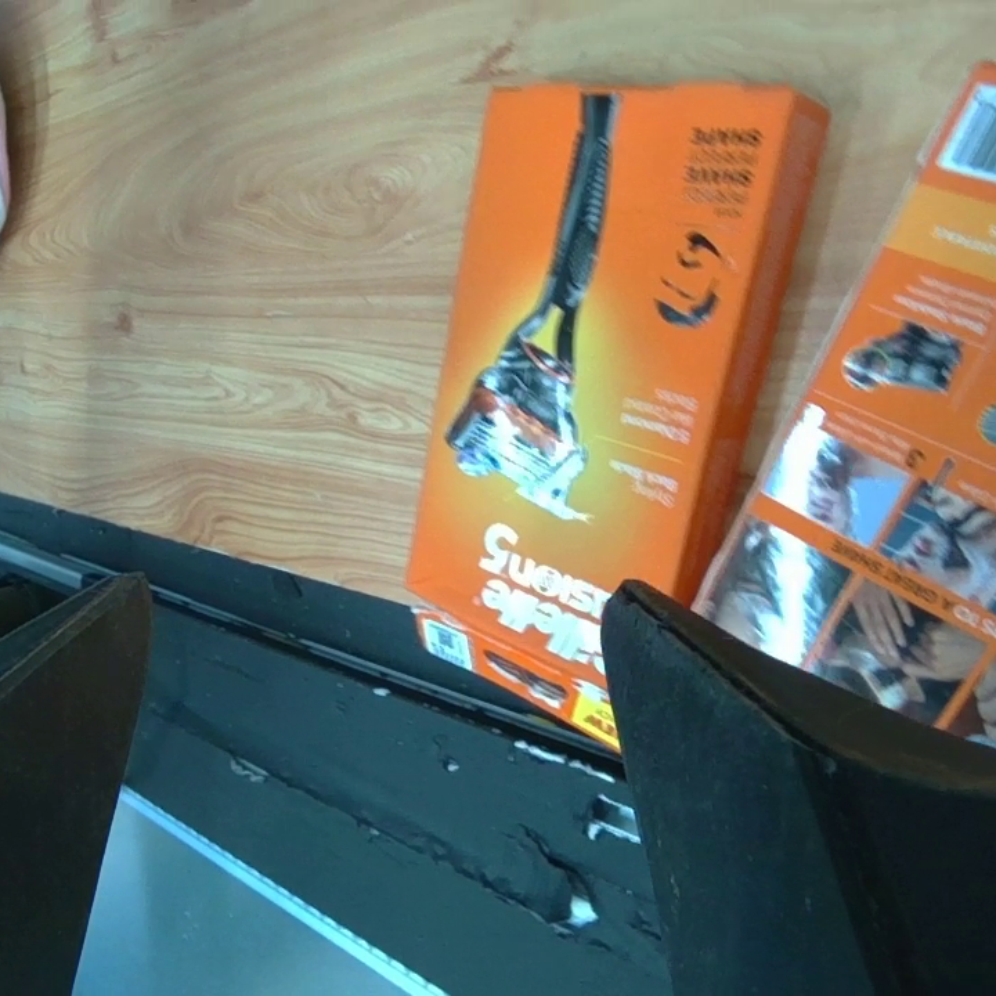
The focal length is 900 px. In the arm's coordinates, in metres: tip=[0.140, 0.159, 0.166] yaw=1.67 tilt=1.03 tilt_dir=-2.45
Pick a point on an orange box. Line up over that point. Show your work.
Orange box: at (639, 195)
Going straight down, the gripper lands at: (726, 517)
Error right in the image ≈ -0.023 m
Error up in the image ≈ 0.092 m
Image right, in the arm's axes = (cos(yaw), sin(yaw)) = (cos(1.67), sin(1.67)) = (-0.099, 0.995)
Image up, in the arm's axes = (-sin(yaw), cos(yaw)) = (-0.995, -0.099)
Move = error right × image right + error up × image up = -0.023 × (-0.099, 0.995) + 0.092 × (-0.995, -0.099) = (-0.089, -0.032) m
Target = tip + move = (0.140, 0.159) + (-0.089, -0.032) = (0.051, 0.127) m
Distance to move = √((-0.089)² + (-0.032)²) = 0.095 m
Already lined up (within 0.02 m)? 0.095 ≥ 0.02, so no
